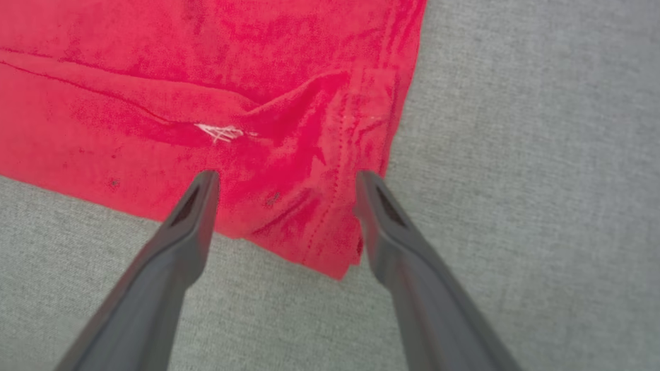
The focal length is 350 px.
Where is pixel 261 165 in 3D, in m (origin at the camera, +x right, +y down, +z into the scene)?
(-0.031, -0.009, 0.154)

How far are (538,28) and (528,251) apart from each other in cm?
10.4

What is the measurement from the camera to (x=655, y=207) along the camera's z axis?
0.168m

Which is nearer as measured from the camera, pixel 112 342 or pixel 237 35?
pixel 112 342

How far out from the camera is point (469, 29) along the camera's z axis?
0.166 m

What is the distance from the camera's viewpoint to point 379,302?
0.159 metres

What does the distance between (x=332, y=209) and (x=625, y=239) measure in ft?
0.424

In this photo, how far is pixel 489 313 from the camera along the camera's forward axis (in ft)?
0.528

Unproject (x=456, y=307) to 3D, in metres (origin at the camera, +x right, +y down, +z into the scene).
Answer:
(0.024, 0.023, 0.071)

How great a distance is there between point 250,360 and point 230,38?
150mm

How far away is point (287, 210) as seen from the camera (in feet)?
0.502

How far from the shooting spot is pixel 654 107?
0.563 feet

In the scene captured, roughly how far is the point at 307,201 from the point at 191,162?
0.056m

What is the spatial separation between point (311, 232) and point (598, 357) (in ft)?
0.442

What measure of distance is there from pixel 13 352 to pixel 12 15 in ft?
0.571

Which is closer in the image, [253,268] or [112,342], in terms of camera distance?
[112,342]

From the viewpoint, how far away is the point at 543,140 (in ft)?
0.542

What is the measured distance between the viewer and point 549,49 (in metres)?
0.169

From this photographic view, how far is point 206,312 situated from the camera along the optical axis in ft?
0.509

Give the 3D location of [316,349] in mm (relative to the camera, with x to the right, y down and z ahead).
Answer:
(-7, 72, 158)

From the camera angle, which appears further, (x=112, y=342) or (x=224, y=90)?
(x=224, y=90)
